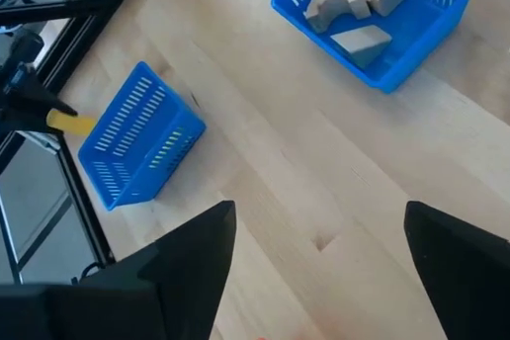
The approach depth from the fingertips to the tan wooden block located at (333, 2) is about 25 cm.
To be aimed dead at the tan wooden block located at (333, 2), I should move in my camera view up.
To grasp the tan wooden block located at (333, 2), the jaws have to slide right.
